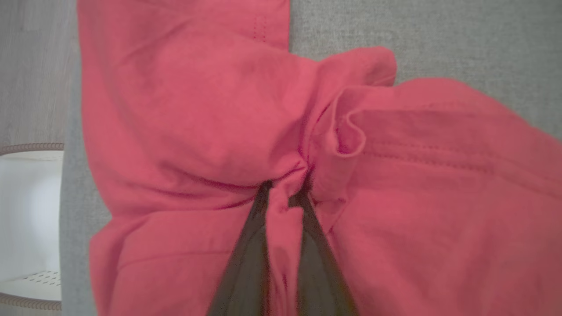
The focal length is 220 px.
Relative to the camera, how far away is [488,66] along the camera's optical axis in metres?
0.097

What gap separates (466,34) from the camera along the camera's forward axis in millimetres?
98

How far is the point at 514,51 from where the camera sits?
97 mm

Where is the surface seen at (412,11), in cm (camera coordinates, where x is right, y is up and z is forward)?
(6.3, 7.5, 9.9)

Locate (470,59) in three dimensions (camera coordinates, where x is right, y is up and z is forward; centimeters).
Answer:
(9.0, 5.1, 9.7)

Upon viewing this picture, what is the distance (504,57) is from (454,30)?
28mm

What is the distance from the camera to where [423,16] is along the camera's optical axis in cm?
9.9

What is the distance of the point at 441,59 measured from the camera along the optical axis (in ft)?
0.319

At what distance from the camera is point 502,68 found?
96mm

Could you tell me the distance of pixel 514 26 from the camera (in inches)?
3.88

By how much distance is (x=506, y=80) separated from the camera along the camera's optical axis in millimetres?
96

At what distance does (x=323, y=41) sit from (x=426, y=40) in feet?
0.160

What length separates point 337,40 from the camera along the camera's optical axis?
99mm

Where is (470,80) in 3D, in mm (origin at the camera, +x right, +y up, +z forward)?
(89, 41, 96)
